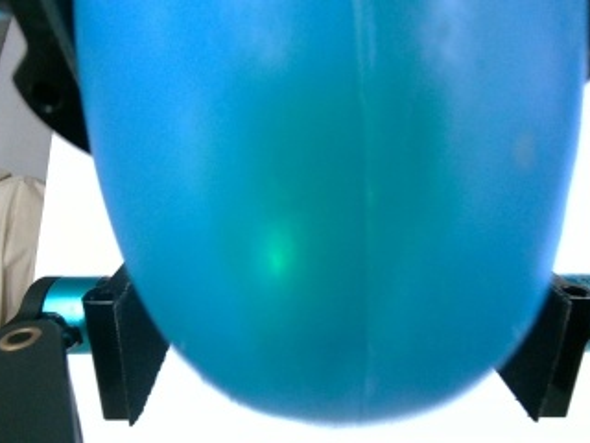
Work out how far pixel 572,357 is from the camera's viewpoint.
2.9in
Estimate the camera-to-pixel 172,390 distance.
8.1in
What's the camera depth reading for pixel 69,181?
10.1in
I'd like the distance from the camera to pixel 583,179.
9.6in
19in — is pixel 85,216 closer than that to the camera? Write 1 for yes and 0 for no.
1
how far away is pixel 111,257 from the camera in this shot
9.4in
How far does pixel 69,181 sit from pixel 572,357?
10.8in
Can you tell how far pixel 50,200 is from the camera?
9.9in
